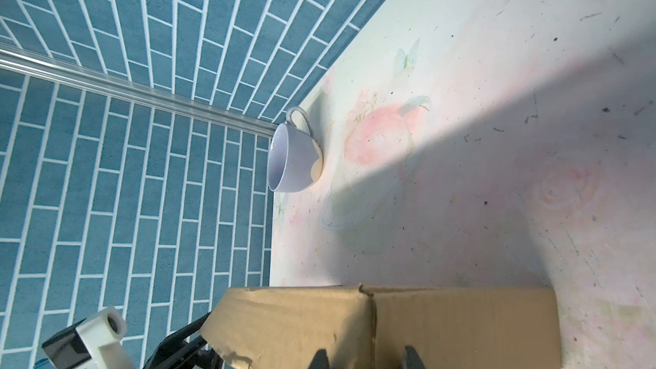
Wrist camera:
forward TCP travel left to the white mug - 15.0 inches
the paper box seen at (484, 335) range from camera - 4.8 inches
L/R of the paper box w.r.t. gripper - right
